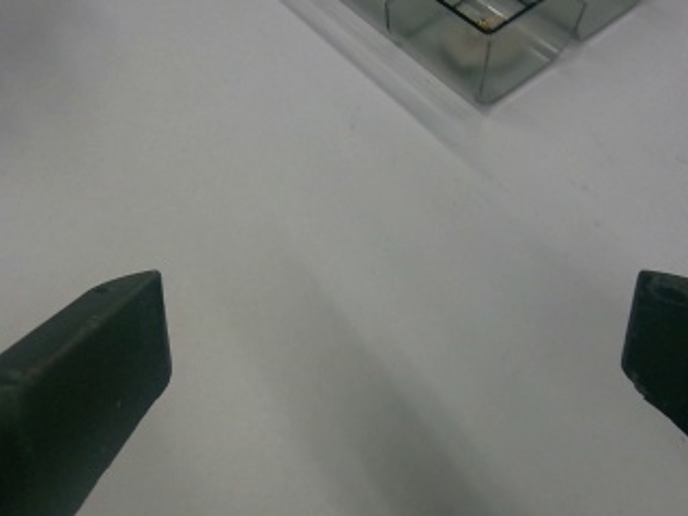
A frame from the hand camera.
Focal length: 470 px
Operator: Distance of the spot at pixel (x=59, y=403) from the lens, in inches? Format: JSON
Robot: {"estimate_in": 2.4}
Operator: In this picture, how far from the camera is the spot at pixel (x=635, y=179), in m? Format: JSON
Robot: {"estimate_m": 0.185}
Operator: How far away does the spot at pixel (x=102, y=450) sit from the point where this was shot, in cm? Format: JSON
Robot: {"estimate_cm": 7.1}
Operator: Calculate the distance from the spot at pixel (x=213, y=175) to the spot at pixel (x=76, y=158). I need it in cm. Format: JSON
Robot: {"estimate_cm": 7.3}
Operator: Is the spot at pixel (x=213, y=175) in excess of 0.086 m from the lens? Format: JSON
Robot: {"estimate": true}
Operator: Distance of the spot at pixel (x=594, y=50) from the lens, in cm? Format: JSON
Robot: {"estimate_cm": 21.8}
